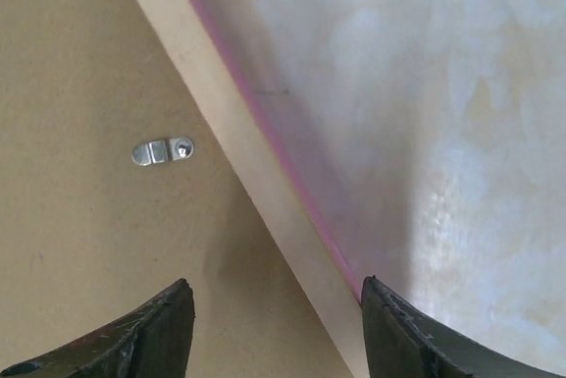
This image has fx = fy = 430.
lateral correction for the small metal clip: left
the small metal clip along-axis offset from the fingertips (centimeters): 5
